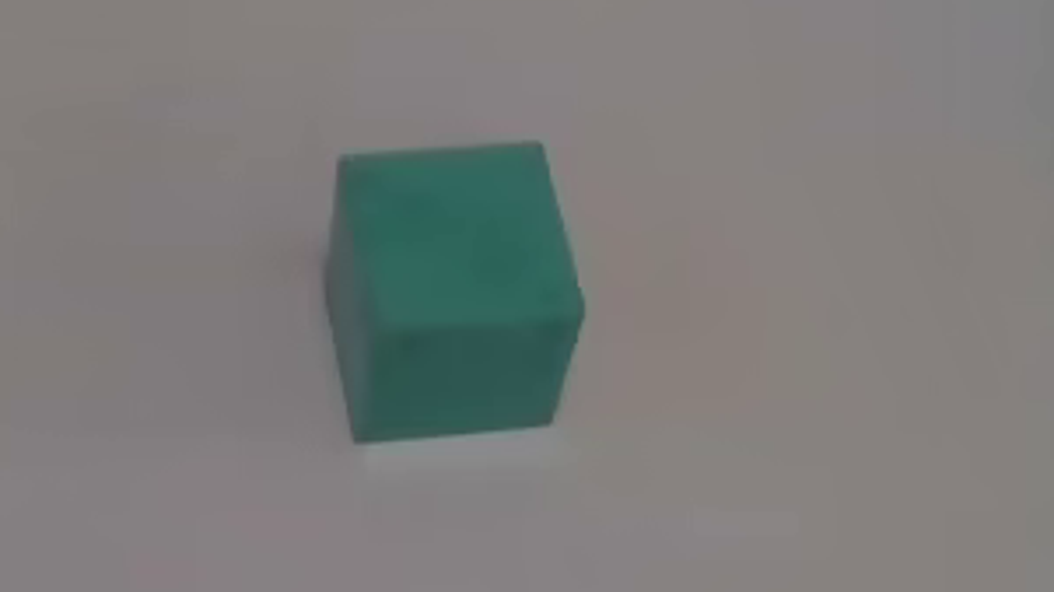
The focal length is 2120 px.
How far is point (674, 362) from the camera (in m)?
0.43
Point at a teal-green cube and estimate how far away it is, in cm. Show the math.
Pixel: (449, 281)
Edges: (443, 148), (465, 430)
Span in pixels = sqrt((465 - 443)**2 + (430 - 148)**2) = 283 px
Physical span ~ 5.5 cm
Distance from the camera = focal length * physical span / span in pixels = 2120 * 5.5 / 283 = 41.2 cm
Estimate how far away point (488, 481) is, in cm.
40.6
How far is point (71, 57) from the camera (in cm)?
46.1
